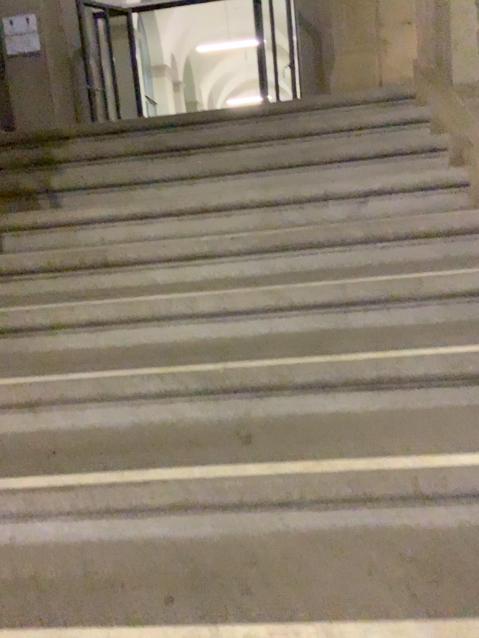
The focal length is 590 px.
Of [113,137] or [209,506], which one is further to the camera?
[113,137]

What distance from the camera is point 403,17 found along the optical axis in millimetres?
3021

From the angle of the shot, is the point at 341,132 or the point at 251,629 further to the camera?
the point at 341,132

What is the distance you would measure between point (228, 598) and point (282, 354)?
2.33 feet

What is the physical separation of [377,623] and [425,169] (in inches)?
75.3

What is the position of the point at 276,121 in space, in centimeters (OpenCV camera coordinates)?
(19, -101, 302)

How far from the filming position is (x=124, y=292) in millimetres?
2014

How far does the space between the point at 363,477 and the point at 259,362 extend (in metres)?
0.46

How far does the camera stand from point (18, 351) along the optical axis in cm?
186

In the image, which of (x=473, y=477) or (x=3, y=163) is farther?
(x=3, y=163)

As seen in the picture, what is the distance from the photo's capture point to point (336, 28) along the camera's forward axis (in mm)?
3415

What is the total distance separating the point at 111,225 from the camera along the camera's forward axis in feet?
7.80

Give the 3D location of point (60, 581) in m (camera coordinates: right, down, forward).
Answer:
(-0.37, 0.54, 1.23)

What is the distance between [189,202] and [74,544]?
58.9 inches

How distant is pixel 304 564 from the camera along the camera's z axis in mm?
1211

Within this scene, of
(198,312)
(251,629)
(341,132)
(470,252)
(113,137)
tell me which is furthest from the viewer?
(113,137)

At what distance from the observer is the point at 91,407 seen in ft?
5.42

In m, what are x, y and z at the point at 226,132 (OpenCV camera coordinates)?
(-0.07, -0.95, 3.01)

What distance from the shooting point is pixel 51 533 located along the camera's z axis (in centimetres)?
137

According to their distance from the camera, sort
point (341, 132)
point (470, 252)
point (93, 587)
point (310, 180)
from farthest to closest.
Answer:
point (341, 132) → point (310, 180) → point (470, 252) → point (93, 587)

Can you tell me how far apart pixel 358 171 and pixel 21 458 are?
5.75 feet

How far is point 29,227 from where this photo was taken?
2.54 m

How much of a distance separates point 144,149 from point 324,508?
2.26 metres
